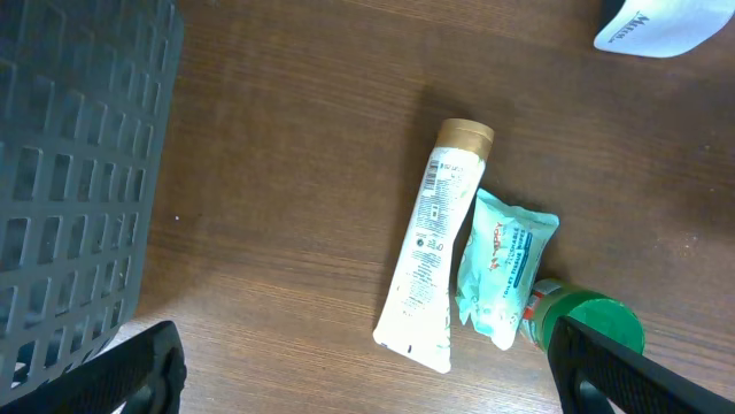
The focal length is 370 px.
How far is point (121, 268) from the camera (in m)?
0.303
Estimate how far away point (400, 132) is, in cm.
35.8
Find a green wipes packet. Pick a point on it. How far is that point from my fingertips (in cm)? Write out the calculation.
Where the fingertips would meet: at (364, 340), depth ≈ 9.5 cm
Green wipes packet: at (513, 230), depth ≈ 32.1 cm
Ahead = object depth − fingertip depth = 32.1 − 9.5 = 22.6 cm
Right of the fingertips ≈ 12.6 cm
Down from the fingertips ≈ -1.4 cm
Total distance = √(ahead² + right² + down²) = √(22.6² + 12.6² + (-1.4)²) = 25.9 cm
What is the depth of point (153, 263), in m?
0.351
